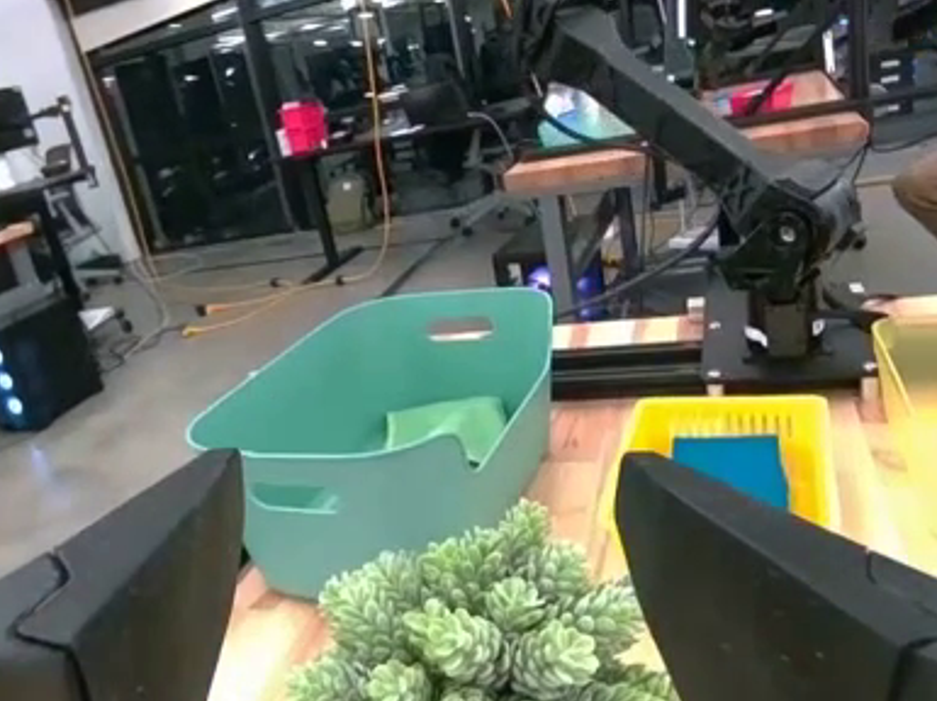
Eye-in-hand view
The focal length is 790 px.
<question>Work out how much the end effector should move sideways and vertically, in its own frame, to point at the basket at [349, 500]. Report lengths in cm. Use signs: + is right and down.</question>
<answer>[-2.1, 17.0]</answer>
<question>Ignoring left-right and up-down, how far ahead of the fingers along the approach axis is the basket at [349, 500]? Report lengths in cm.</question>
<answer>28.2</answer>
